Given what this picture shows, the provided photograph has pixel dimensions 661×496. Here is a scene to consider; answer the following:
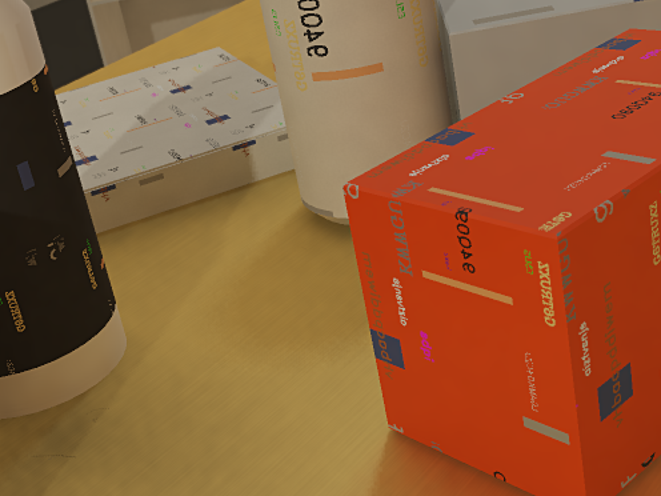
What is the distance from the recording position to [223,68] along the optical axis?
589 millimetres

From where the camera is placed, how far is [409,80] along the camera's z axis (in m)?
0.405

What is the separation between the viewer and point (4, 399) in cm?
34.8

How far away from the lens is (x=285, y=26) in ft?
1.311

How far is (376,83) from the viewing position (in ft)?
1.313

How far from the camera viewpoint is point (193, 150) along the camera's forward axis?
0.484 meters

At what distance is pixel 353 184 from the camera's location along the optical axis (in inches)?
10.91

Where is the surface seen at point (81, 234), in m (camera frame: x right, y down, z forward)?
(-0.078, -0.004, 0.351)

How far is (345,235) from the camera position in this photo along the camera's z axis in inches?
16.81

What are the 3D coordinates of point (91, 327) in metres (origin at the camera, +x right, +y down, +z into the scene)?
(-0.076, 0.025, 0.356)

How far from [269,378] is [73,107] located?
11.05 inches

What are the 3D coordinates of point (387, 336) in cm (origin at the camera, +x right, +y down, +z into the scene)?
(1.4, 2.3, 29.3)

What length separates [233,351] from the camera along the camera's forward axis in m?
0.364
